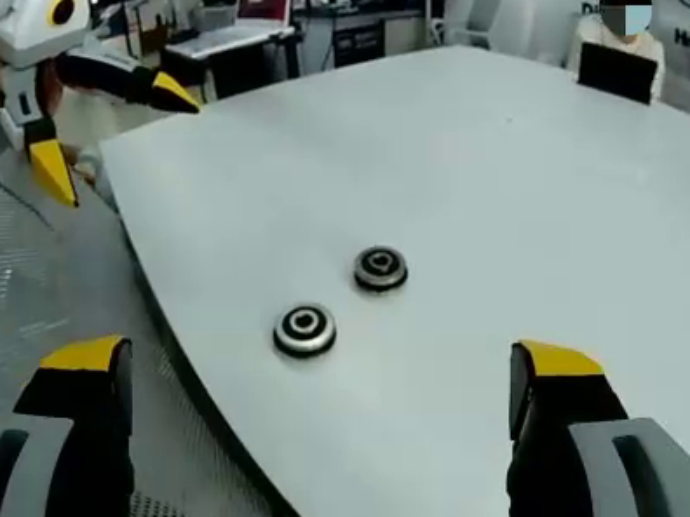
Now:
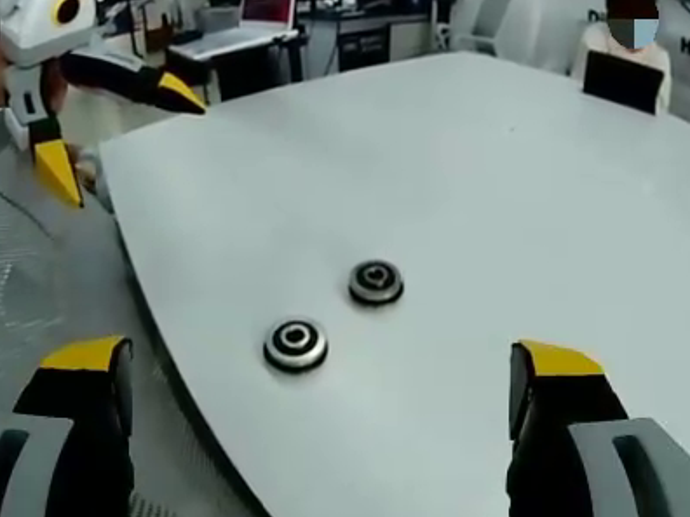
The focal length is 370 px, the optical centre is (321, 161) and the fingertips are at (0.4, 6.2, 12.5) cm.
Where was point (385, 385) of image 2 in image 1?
[393, 368]
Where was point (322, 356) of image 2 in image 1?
[331, 341]
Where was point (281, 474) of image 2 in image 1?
[294, 458]
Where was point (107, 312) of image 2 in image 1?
[112, 308]
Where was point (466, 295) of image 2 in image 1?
[468, 280]
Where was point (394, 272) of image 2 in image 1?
[398, 258]
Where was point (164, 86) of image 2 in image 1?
[158, 86]
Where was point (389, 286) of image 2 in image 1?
[394, 271]
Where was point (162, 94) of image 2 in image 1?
[157, 94]
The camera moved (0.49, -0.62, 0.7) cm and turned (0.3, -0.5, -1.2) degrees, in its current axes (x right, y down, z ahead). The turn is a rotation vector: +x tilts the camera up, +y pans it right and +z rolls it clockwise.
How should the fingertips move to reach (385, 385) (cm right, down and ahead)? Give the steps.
Same point in image 1: (393, 368)
Lens distortion: too large to triangulate
Depth ≈ 21.2 cm
Right of the camera ≈ 4.3 cm
Down from the camera ≈ 15.0 cm
From the fingertips = (right, down, depth) − fingertips = (4.3, 15.0, 21.2) − (0.4, 6.2, 12.5) = (3.9, 8.8, 8.7) cm
Would the fingertips close on that exact spot? no
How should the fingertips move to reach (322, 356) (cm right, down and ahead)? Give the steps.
Same point in image 1: (331, 341)
Lens distortion: too large to triangulate
Depth ≈ 22.4 cm
Right of the camera ≈ 0.1 cm
Down from the camera ≈ 13.1 cm
From the fingertips = (right, down, depth) − fingertips = (0.1, 13.1, 22.4) − (0.4, 6.2, 12.5) = (-0.3, 6.9, 9.9) cm
Would the fingertips close on that exact spot? no
